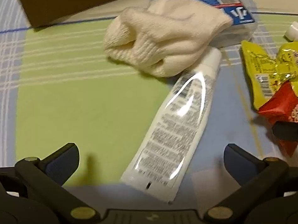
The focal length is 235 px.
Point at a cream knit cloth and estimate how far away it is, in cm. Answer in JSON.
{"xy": [168, 37], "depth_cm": 17.5}
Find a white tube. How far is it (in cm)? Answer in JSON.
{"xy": [177, 122], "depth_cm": 19.0}
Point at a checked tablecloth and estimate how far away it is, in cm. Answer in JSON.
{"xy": [48, 110], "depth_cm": 19.7}
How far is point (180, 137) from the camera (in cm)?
18.6
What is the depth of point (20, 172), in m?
0.078
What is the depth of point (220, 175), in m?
0.184
